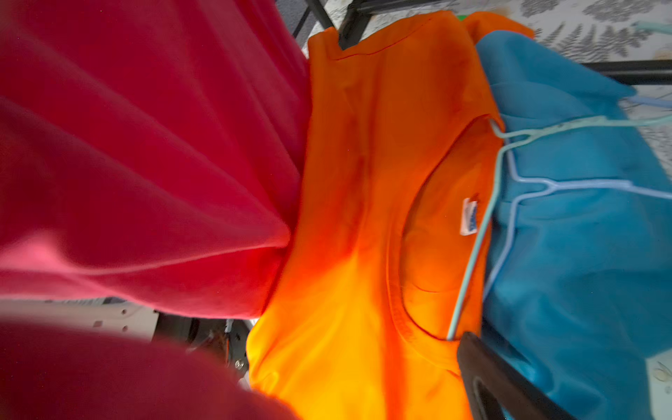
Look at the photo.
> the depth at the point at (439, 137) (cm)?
21.7
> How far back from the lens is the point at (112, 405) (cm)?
5.9
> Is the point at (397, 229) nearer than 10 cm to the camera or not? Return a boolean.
False
